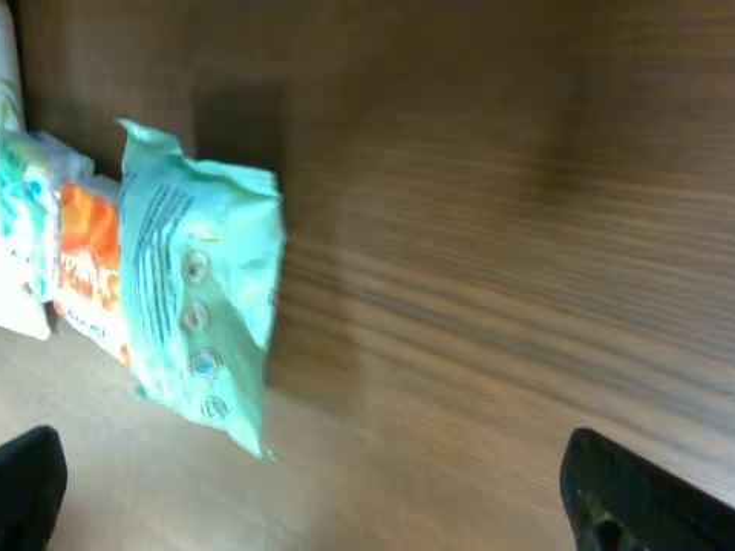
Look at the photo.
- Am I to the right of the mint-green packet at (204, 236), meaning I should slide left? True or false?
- true
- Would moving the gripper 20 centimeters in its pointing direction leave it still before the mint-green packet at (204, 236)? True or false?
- false
